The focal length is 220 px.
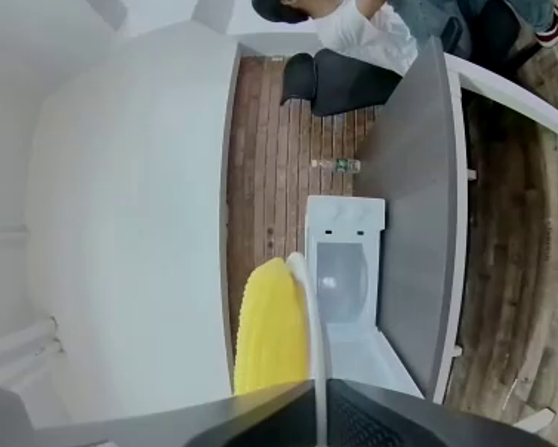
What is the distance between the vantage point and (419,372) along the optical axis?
1.179 ft

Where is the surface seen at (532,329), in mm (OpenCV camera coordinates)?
(1071, 398, 500)

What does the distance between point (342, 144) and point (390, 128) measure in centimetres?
52.6

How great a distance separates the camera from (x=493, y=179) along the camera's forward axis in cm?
87.4

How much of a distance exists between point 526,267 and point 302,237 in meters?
1.11

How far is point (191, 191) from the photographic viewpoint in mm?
1119

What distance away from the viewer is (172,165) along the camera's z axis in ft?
3.75

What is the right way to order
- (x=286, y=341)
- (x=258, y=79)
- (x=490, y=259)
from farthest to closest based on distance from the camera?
(x=258, y=79) > (x=490, y=259) > (x=286, y=341)

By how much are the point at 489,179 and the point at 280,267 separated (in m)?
1.39

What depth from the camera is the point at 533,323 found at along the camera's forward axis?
50.3cm

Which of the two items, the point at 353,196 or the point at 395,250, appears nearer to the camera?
the point at 395,250

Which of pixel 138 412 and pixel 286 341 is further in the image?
pixel 138 412

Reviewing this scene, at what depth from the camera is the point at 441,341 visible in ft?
1.05

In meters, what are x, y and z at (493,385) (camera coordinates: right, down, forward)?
(1.069, 0.781, 0.599)

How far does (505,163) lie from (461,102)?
863mm

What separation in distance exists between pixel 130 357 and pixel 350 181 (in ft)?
5.33

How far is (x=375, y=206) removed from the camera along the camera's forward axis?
641 millimetres

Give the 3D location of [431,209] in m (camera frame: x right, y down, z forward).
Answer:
(0.316, -0.043, 0.408)

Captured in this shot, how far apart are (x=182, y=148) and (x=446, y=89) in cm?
112.5

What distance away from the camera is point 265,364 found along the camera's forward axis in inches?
4.48

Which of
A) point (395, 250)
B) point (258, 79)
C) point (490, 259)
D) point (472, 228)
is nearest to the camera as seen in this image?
point (395, 250)

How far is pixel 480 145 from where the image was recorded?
981 millimetres
